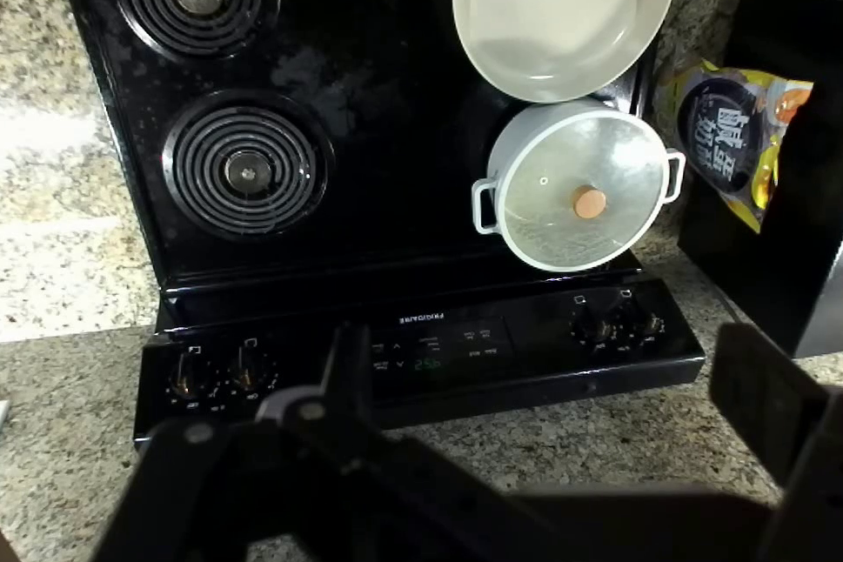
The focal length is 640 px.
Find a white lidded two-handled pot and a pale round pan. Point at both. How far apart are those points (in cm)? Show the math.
White lidded two-handled pot: at (553, 223), depth ≈ 88.2 cm
Pale round pan: at (553, 26), depth ≈ 81.8 cm
Difference across the image ≈ 24.6 cm
Depth difference = 88.2 - 81.8 = 6.4 cm
Straight-line distance = √(difference across the image² + depth difference²) = √(24.6² + 6.4²) = 25.4 cm
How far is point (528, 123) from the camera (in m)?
0.827
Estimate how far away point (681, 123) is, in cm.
93.6
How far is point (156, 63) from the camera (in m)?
0.763
